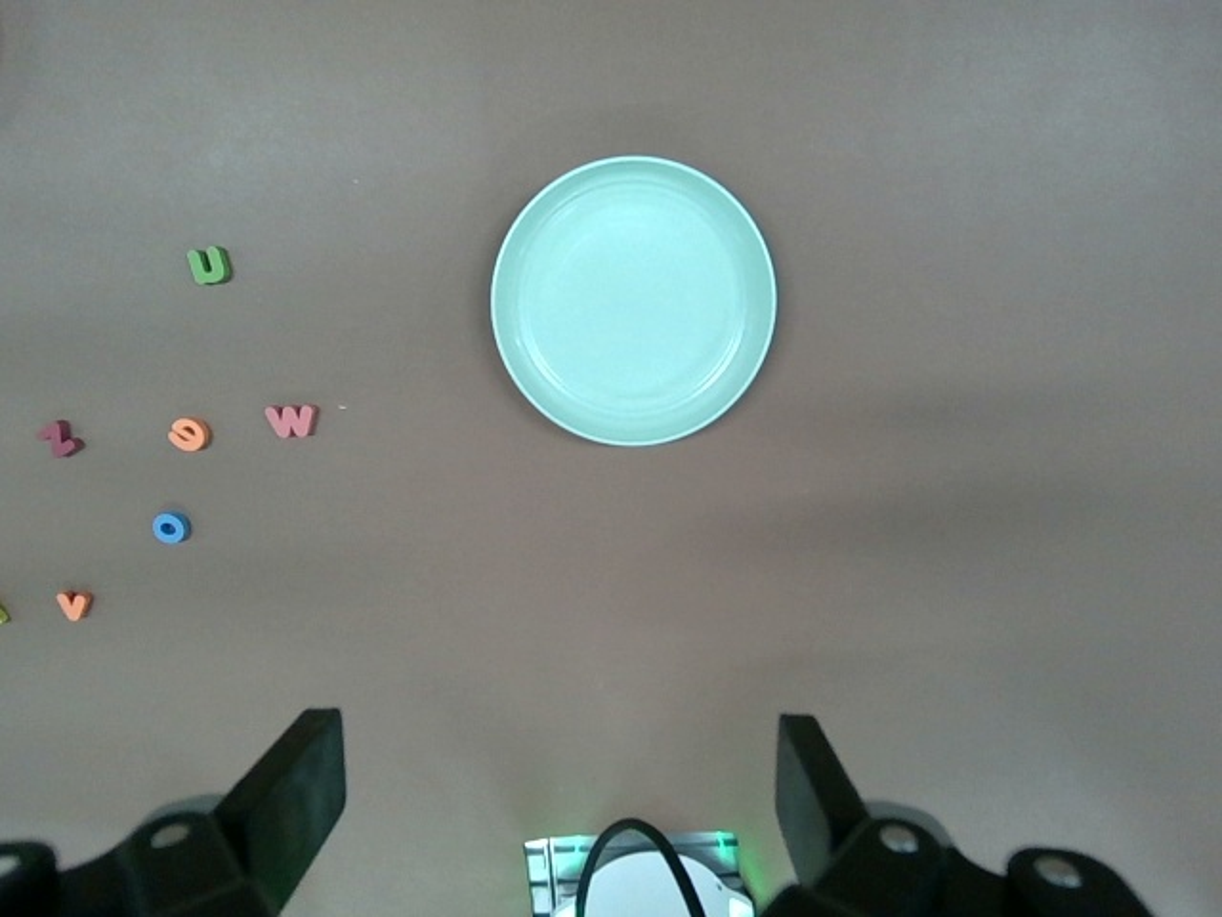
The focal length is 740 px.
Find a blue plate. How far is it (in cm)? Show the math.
Pixel: (634, 285)
Edges: (633, 157), (633, 444)
Size in the image = 444 - 157 = 287 px
Actual size ≈ 19.9 cm
Depth = focal length · actual size / size in the image = 740 · 19.9 / 287 = 51.3 cm
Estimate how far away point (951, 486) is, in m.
0.582
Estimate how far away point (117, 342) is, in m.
0.548
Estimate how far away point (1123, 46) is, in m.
0.492
